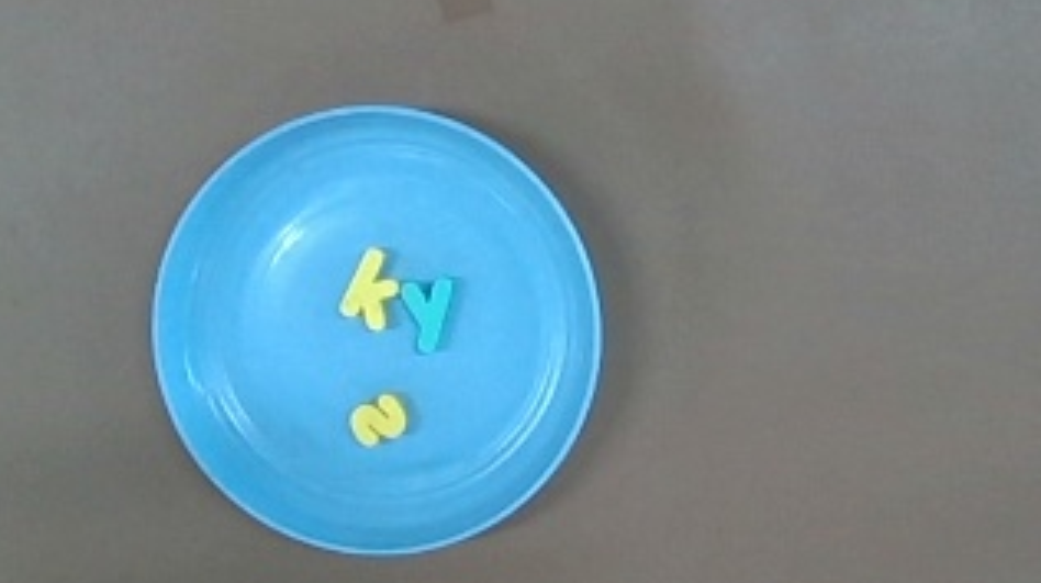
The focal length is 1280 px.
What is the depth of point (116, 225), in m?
0.586
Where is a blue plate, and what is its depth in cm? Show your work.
Location: (271, 373)
Edges: (219, 172), (535, 489)
Size in the image = sqrt((535 - 219)**2 + (489 - 172)**2) = 448 px
True size ~ 19.7 cm
Depth = focal length * true size / size in the image = 1280 * 19.7 / 448 = 56.3 cm
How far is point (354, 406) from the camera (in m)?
0.579
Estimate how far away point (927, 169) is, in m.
0.570
